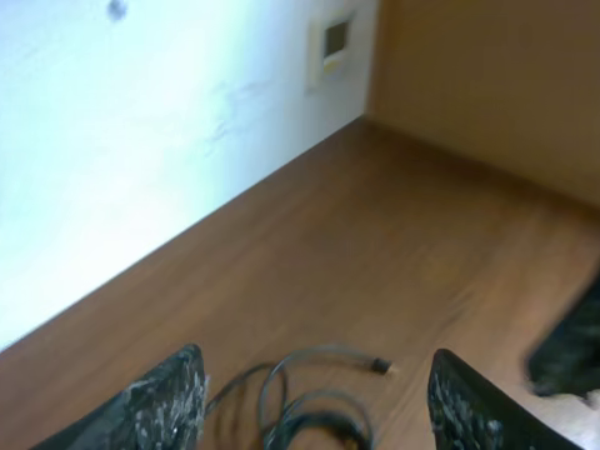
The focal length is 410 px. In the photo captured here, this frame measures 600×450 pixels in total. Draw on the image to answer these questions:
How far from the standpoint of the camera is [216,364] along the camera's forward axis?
49.6cm

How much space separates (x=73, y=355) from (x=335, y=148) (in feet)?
1.99

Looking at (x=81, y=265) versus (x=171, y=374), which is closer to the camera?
(x=171, y=374)

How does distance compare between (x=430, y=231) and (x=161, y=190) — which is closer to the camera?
(x=161, y=190)

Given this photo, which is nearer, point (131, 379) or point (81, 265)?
point (131, 379)

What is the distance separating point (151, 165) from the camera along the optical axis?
1.842ft

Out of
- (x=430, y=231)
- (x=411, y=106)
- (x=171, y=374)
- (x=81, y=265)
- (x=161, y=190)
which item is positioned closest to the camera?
(x=171, y=374)

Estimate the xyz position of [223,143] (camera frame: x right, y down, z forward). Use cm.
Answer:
(-12.0, -12.9, 64.9)

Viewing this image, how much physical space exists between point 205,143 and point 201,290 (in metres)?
0.22

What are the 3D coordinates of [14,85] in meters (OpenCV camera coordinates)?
(-0.269, -0.131, 0.396)

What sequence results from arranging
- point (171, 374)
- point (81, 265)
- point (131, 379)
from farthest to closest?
point (81, 265), point (131, 379), point (171, 374)

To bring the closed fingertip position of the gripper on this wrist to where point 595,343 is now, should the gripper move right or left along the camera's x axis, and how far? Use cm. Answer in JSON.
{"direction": "right", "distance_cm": 8.7}

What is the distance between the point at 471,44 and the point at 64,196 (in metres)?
0.74

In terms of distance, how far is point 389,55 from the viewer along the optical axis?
2.922 ft

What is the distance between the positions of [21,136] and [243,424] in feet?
1.23

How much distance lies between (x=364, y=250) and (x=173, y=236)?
0.30 metres

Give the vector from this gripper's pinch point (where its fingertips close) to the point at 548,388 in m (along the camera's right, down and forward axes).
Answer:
(0.073, 0.018, 0.027)

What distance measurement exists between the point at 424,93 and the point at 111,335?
0.76m

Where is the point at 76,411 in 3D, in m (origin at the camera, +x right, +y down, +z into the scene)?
(-0.242, 0.203, 0.452)

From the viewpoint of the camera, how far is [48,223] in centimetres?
48.2

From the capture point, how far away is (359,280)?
598mm

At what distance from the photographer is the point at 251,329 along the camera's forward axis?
53.3 centimetres

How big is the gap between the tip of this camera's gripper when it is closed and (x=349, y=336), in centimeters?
45.0

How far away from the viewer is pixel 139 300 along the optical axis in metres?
0.56

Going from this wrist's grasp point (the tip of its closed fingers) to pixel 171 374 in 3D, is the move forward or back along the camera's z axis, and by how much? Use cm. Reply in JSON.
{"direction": "back", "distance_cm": 1.8}

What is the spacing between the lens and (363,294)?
57.8cm

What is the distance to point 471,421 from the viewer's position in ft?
0.23
